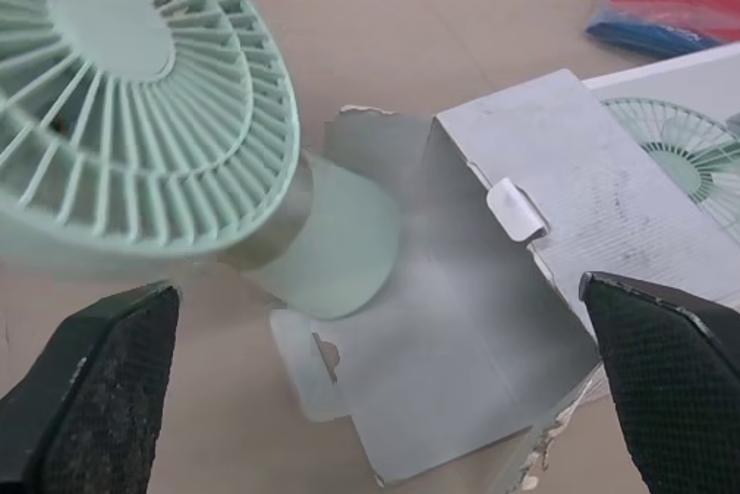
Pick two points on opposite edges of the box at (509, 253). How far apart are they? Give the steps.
Actual size ≈ 20.3 cm
Opposite edges: (293, 383), (657, 166)
Size in the image = √((657 − 293)² + (383 − 166)²) = 424 px
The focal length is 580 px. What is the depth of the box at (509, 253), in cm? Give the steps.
Distance from the camera = focal length × actual size ÷ size in the image = 580 × 20.3 ÷ 424 = 27.8 cm
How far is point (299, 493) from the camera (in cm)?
26.0
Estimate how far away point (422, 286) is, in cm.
32.7
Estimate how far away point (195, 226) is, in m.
0.163
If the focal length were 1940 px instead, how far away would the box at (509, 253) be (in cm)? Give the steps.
Distance from the camera = focal length × actual size ÷ size in the image = 1940 × 20.3 ÷ 424 = 92.9 cm
